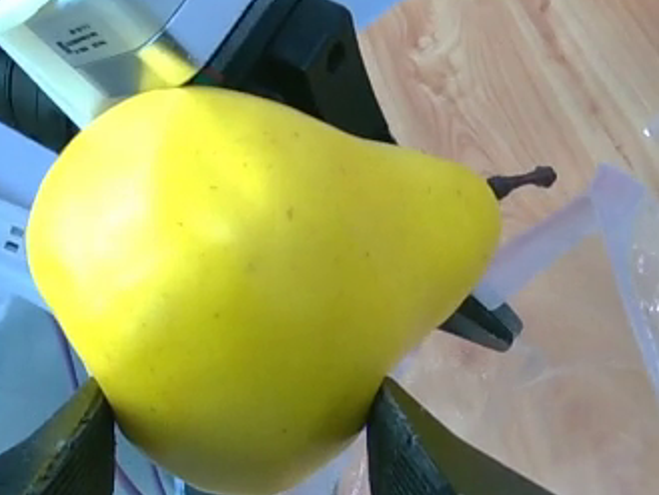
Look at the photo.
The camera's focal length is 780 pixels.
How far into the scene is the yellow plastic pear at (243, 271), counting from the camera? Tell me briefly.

That's 11.0 centimeters.

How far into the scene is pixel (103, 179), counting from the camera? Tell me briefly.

That's 11.6 centimeters.

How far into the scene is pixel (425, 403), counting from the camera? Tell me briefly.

That's 50.1 centimeters.

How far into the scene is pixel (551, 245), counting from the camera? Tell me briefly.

That's 48.4 centimeters.

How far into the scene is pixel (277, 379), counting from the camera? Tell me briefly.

That's 11.5 centimeters.

